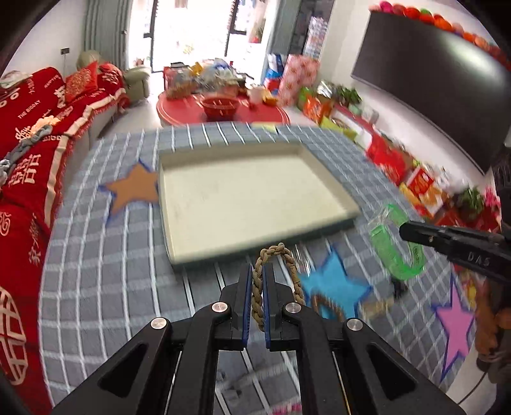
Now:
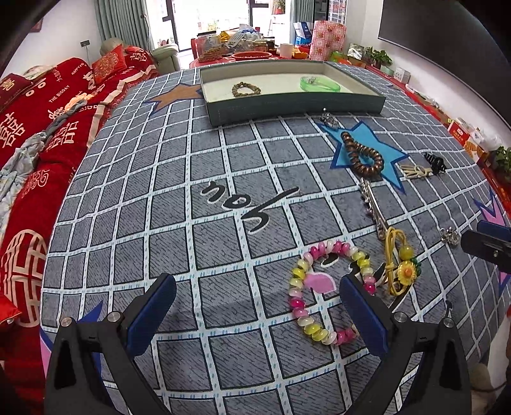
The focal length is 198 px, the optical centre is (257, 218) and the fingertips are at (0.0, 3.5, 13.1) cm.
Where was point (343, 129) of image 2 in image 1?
[313, 272]
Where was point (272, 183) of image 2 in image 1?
[244, 360]
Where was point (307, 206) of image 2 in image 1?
[273, 380]
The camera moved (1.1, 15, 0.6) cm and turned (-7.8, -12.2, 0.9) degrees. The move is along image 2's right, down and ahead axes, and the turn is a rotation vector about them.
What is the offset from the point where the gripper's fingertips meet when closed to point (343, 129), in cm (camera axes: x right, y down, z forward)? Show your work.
Same point in image 1: (313, 272)
Lens distortion: too large to triangulate
Estimated depth ~ 22.3 cm
Right of the camera ~ 11.2 cm
Down from the camera ~ -11.8 cm
Offset = (right, down, depth) - fingertips = (11.2, -11.8, 22.3) - (0.0, 3.5, 13.1) = (11.2, -15.3, 9.2) cm
Would the fingertips close on that exact spot? no
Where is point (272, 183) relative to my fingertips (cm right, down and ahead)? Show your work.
Same point in image 1: (244, 360)
Lens distortion: too large to triangulate
Estimated depth ~ 17.1 cm
Right of the camera = (x - centre x) * depth / focal length = (272 - 257) * 17.1 / 198 = 1.3 cm
Down from the camera = (y - centre y) * depth / focal length = (183 - 218) * 17.1 / 198 = -3.0 cm
Offset = (right, down, depth) - fingertips = (1.3, -3.0, 17.1) - (0.0, 3.5, 13.1) = (1.3, -6.5, 4.0) cm
Would the fingertips close on that exact spot? no
